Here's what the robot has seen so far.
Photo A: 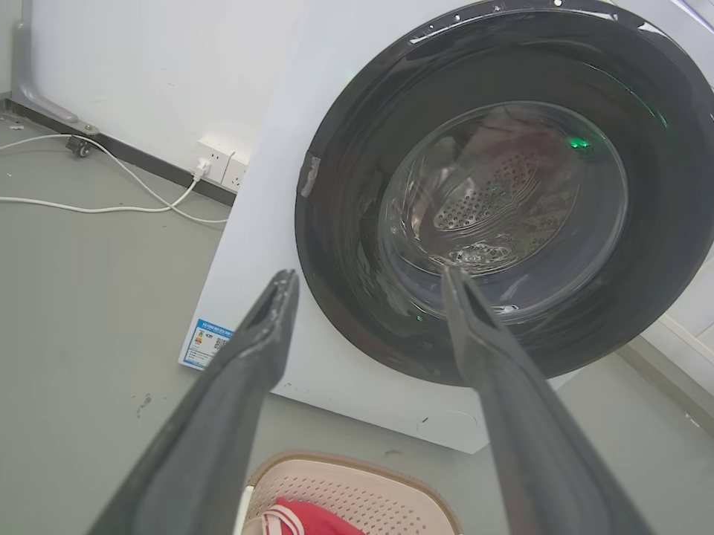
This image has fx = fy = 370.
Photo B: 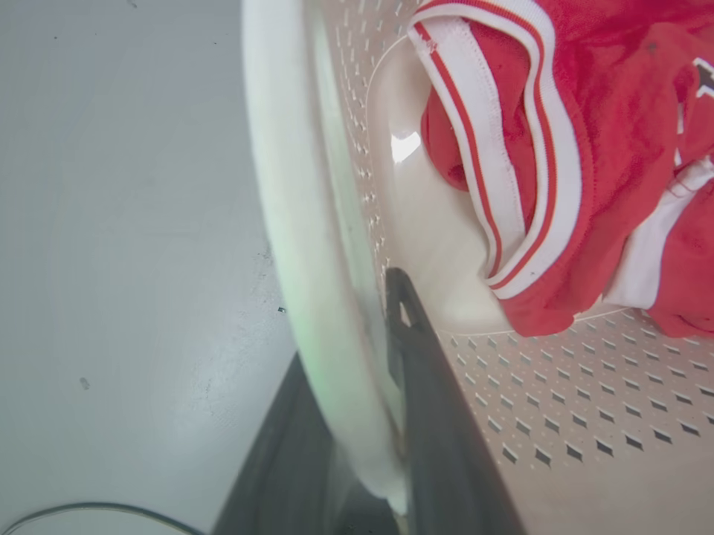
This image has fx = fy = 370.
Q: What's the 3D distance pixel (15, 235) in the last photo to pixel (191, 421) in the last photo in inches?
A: 9.5
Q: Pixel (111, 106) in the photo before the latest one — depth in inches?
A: 39.8
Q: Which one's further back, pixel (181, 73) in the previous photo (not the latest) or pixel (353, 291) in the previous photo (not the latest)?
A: pixel (181, 73) in the previous photo (not the latest)
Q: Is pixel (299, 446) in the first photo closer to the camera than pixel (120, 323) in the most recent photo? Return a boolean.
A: false
